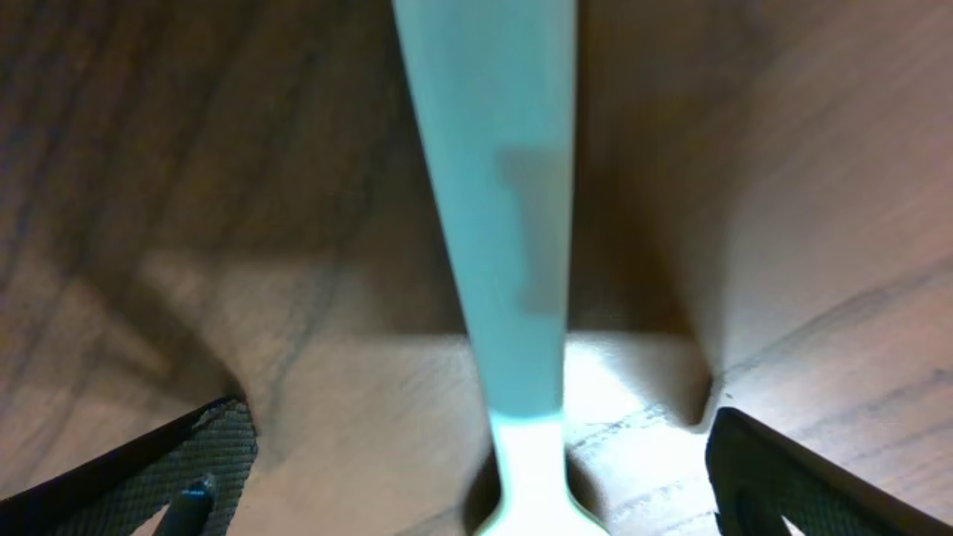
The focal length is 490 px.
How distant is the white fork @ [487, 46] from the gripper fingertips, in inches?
2.8 in

